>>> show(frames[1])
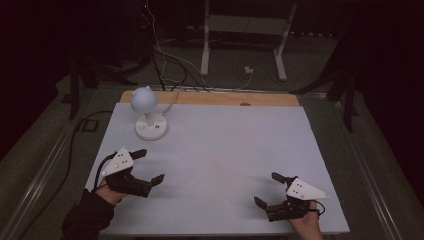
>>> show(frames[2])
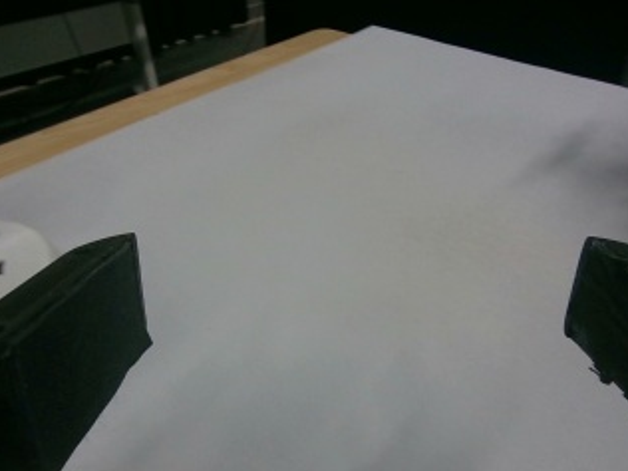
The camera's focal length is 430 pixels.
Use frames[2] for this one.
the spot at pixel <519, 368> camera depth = 23.3 centimetres
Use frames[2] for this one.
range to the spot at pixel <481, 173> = 37.0 centimetres
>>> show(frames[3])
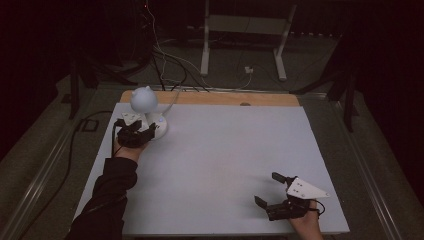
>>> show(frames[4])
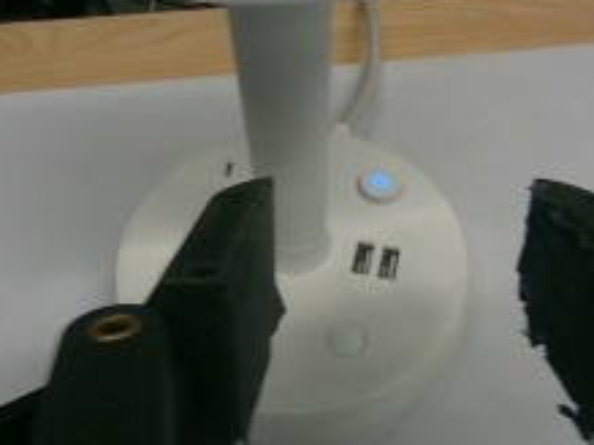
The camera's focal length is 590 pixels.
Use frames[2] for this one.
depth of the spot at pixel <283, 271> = 28.3 centimetres
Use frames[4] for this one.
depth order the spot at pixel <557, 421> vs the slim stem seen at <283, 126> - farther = the spot at pixel <557, 421>
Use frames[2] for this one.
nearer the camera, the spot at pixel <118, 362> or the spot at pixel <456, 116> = the spot at pixel <118, 362>
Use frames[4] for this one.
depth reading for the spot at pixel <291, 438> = 17.1 centimetres
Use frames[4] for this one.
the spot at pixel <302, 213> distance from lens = 17.2 centimetres
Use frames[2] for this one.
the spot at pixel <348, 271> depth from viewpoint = 28.4 centimetres
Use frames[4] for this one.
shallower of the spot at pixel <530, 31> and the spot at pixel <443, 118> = the spot at pixel <443, 118>
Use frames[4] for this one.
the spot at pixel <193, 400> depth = 7.9 centimetres
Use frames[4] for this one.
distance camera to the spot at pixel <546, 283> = 9.5 centimetres
